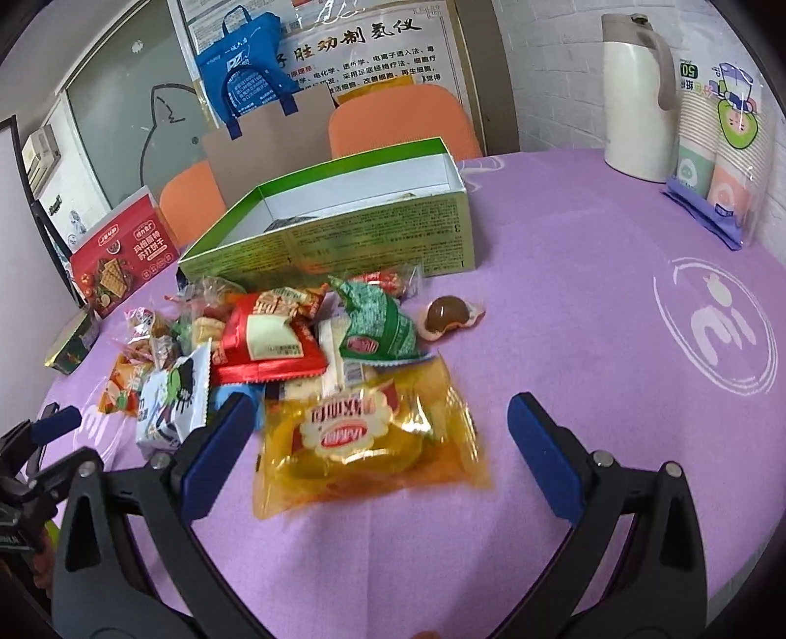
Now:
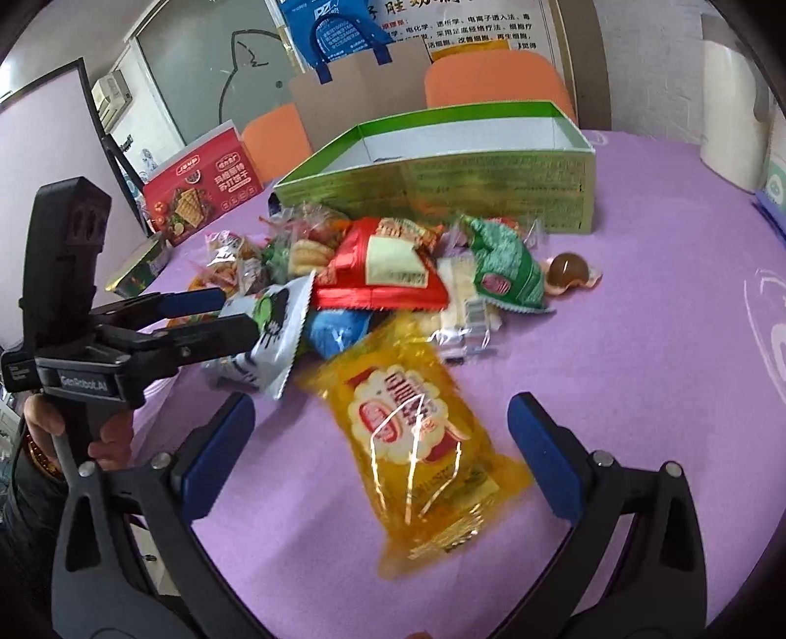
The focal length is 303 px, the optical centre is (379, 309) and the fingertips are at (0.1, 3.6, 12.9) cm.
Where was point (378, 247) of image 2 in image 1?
[255, 326]
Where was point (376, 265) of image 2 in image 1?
[256, 342]
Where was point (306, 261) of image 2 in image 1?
[206, 337]
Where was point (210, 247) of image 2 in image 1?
[129, 324]
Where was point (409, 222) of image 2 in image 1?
[290, 290]
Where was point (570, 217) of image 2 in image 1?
[450, 257]
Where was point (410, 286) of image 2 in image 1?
[289, 357]
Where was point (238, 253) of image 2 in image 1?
[152, 330]
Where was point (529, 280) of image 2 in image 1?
[397, 334]
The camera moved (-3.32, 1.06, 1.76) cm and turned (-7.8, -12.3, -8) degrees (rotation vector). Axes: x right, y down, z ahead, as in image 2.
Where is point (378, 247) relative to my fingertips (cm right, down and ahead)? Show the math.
Match in image 1: (255, 326)
Lens distortion: too large to triangulate
Depth by eye ≈ 16.6 cm
Right of the camera = (x - centre x) × depth / focal length = (378 - 379) × 16.6 / 303 = -0.1 cm
Down from the camera = (y - centre y) × depth / focal length = (247 - 309) × 16.6 / 303 = -3.4 cm
Offset = (right, down, depth) - fingertips = (-0.1, -3.4, 16.6) - (0.1, 3.6, 12.9) = (-0.2, -7.0, 3.7) cm
Would closing now pinch that exact spot? no
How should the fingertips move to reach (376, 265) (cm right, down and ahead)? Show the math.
Match in image 1: (256, 342)
Lens distortion: too large to triangulate
Depth by eye ≈ 16.5 cm
Right of the camera = (x - centre x) × depth / focal length = (376 - 379) × 16.5 / 303 = -0.2 cm
Down from the camera = (y - centre y) × depth / focal length = (265 - 309) × 16.5 / 303 = -2.4 cm
Offset = (right, down, depth) - fingertips = (-0.2, -2.4, 16.5) - (0.1, 3.6, 12.9) = (-0.3, -6.0, 3.6) cm
Would closing now pinch that exact spot? no
